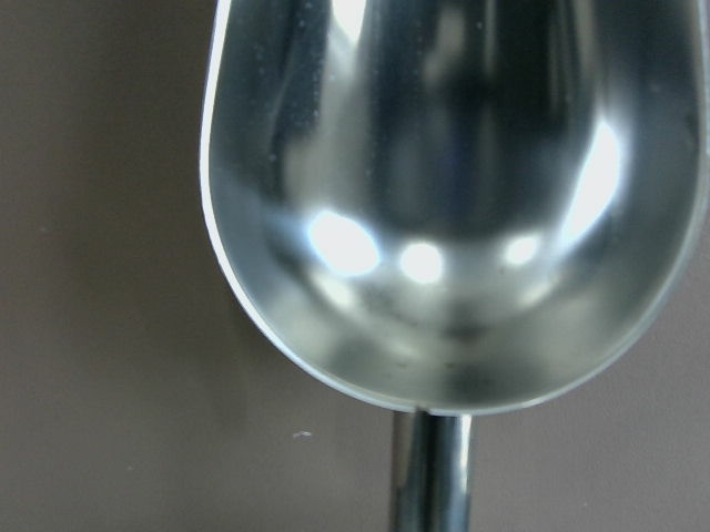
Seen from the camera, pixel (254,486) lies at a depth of 17 cm.
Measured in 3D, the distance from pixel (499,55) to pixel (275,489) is 15 cm.
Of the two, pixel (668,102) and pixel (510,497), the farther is pixel (510,497).
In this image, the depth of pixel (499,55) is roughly 13 cm.
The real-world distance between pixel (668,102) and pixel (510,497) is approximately 13 cm.
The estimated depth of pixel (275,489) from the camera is 17 cm.
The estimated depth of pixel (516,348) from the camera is 11 cm.
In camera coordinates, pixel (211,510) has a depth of 17 cm.
